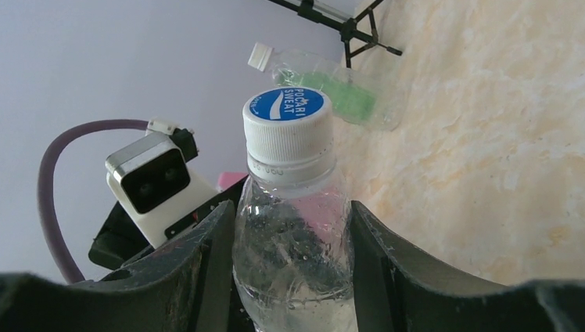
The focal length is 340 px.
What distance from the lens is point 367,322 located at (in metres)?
0.10

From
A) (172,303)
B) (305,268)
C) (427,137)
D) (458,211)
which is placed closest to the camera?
(172,303)

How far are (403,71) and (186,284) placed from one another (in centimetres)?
47.7

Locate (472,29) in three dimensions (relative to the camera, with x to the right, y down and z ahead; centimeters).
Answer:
(19.5, -14.7, 35.4)

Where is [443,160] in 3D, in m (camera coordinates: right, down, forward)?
(0.154, -0.005, 0.338)

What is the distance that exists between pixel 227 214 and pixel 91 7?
82.7 centimetres

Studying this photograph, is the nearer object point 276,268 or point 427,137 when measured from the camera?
point 276,268

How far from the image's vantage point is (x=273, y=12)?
0.85 metres

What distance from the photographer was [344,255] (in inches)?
4.86

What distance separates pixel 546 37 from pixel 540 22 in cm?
1.9

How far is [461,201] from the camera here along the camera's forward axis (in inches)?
11.72

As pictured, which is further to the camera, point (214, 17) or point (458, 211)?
point (214, 17)

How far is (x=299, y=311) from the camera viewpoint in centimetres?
12.2

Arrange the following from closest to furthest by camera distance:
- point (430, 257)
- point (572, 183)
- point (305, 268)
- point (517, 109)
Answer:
point (430, 257)
point (305, 268)
point (572, 183)
point (517, 109)

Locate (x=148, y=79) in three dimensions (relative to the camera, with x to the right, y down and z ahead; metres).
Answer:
(-0.324, -0.194, 0.765)

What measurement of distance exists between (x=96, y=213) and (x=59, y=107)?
23.5 centimetres

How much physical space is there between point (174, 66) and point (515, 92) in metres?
0.70

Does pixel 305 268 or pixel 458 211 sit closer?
pixel 305 268

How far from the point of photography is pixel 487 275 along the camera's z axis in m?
0.25

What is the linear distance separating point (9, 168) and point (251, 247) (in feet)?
2.60

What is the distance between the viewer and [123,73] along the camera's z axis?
0.75 meters

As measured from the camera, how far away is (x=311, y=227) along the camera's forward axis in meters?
0.12

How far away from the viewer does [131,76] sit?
0.76 metres
